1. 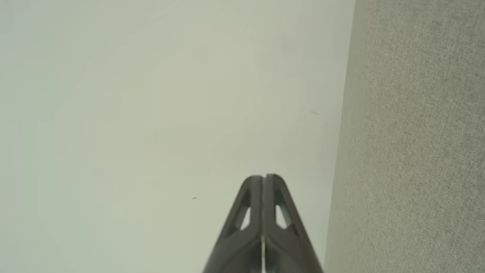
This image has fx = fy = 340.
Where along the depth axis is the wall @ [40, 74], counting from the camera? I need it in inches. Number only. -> 21.7
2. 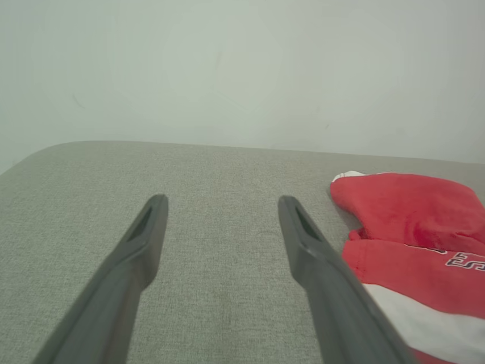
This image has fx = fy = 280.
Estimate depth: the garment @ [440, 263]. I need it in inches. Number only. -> 8.9
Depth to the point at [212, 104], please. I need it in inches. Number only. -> 25.1
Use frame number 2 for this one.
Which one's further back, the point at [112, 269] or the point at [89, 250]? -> point at [89, 250]
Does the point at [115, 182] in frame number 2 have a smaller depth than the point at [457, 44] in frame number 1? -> No.
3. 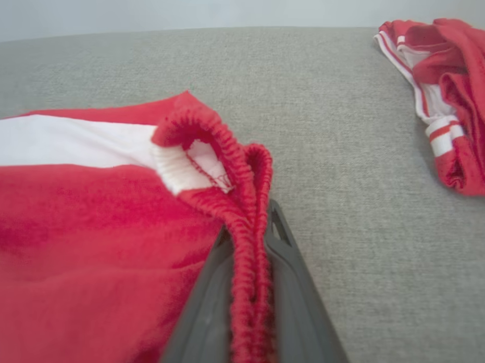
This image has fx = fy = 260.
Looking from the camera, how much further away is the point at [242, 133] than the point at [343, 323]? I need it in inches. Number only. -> 2.7
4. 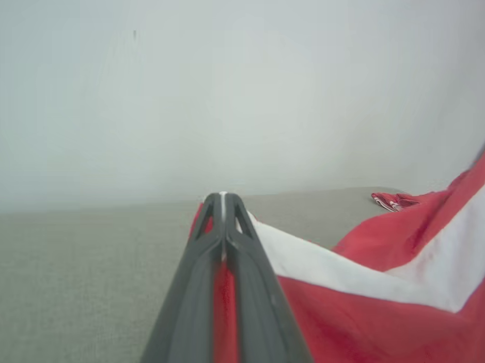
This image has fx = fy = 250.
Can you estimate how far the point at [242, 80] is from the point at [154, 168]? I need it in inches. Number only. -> 10.7
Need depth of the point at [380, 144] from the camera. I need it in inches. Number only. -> 34.2
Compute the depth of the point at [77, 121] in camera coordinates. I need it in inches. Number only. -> 17.1
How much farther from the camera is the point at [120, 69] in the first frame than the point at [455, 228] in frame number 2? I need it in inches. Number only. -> 11.5
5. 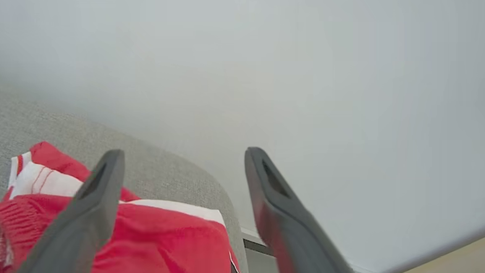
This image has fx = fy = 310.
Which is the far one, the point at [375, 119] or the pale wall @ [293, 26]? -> point at [375, 119]
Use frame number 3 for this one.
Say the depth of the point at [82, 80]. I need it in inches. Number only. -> 8.7
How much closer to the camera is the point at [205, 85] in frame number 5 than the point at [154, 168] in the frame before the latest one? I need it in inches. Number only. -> 4.1
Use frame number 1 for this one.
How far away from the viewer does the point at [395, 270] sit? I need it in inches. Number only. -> 10.0
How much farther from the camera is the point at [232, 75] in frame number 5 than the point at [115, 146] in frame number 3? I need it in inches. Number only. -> 11.6
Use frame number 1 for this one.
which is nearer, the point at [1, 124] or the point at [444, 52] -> point at [444, 52]
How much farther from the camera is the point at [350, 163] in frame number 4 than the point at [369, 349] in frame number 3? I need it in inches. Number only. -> 29.7
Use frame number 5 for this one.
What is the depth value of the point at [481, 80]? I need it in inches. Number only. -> 19.7
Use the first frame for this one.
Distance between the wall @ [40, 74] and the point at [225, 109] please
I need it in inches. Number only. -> 11.1
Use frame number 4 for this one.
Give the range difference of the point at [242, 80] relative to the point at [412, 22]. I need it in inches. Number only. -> -5.7
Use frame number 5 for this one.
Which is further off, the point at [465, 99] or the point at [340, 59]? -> point at [465, 99]
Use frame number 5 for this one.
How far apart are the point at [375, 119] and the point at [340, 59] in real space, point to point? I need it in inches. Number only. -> 5.3
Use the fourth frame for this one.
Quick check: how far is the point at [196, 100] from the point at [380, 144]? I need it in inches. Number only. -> 25.3
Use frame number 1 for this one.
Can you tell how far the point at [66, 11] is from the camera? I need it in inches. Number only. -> 20.8
